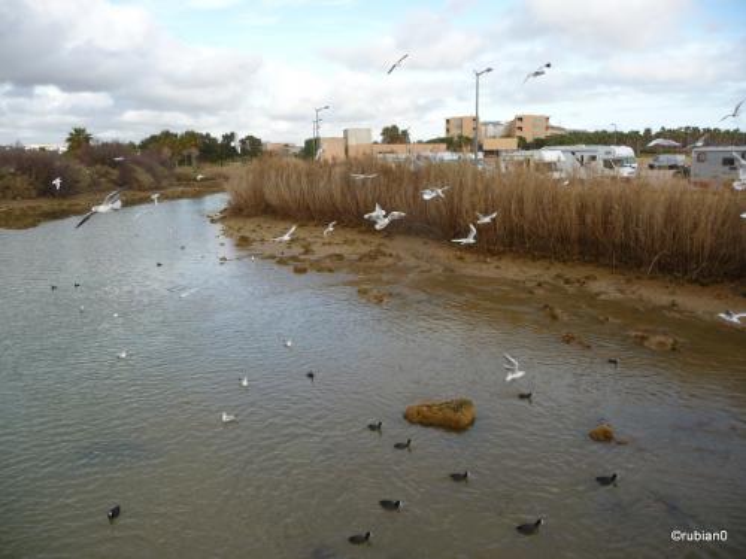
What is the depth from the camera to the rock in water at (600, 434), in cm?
715.6
